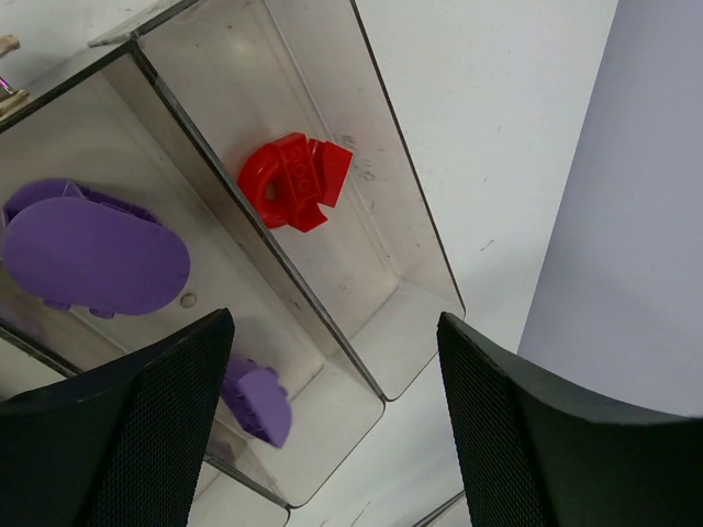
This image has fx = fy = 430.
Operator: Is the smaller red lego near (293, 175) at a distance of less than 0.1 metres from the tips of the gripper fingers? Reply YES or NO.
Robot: YES
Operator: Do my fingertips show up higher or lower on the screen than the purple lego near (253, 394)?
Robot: higher
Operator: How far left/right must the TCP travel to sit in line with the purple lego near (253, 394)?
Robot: left 0.042 metres
